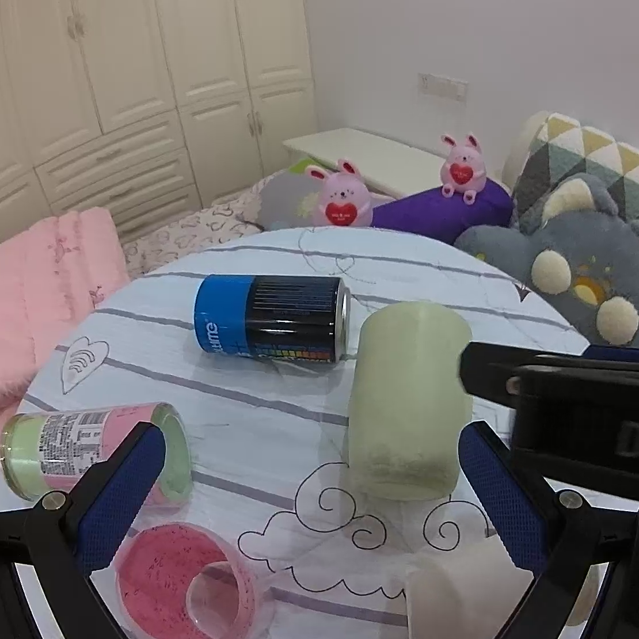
Sliding the grey plush toy at pixel <606, 272> away from the blue can at pixel <245, 316>? Push it right or left, as the camera sees it?
A. left
B. right
Answer: B.
Suppose the blue can at pixel <245, 316> and the grey plush toy at pixel <606, 272> were aligned directly in front of the lens, one behind the other. Which would hide the other, the grey plush toy at pixel <606, 272> or the blue can at pixel <245, 316>?
A. the blue can
B. the grey plush toy
Answer: A.
Suppose the picture is spun 180°: on which side of the grey plush toy at pixel <606, 272> does the blue can at pixel <245, 316> land, right or left?
A. left
B. right
Answer: B.
